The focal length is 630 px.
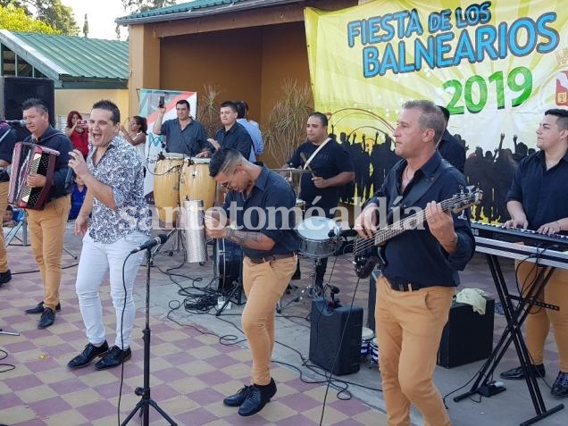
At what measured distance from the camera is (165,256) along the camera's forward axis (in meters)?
8.82

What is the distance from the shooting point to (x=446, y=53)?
8.04 meters

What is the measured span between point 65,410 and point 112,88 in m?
12.6

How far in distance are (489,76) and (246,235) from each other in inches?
193

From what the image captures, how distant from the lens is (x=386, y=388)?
3.57 meters

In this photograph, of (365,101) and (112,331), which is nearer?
(112,331)

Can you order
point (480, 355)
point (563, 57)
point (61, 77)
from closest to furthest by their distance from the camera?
point (480, 355)
point (563, 57)
point (61, 77)

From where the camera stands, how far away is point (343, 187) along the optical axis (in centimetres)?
726

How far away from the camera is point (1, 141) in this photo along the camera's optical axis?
6.07 metres

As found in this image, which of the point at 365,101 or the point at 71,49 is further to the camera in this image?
the point at 71,49

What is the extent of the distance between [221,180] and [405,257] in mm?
1322

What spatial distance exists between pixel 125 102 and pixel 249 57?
4.12 meters

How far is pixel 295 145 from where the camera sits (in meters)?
11.7

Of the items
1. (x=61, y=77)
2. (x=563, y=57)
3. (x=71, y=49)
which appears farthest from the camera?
(x=71, y=49)

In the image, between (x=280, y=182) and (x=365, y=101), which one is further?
(x=365, y=101)

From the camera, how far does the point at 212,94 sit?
524 inches

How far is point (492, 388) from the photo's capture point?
4.65 metres

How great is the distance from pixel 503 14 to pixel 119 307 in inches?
218

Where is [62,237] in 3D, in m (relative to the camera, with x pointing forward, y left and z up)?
(5.95, 2.09, -0.23)

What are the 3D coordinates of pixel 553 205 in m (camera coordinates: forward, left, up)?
(4.52, -1.90, 0.05)

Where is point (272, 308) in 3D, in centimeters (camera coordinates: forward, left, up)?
(419, 7, -63)

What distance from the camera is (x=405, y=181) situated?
3449 mm

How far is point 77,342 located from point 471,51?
18.5 feet
